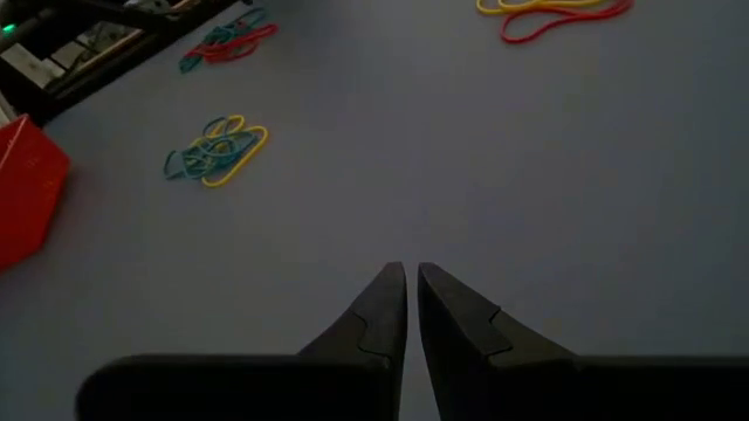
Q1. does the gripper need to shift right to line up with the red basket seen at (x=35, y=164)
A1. no

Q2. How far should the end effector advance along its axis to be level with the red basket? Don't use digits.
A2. two hundred sixty-seven millimetres

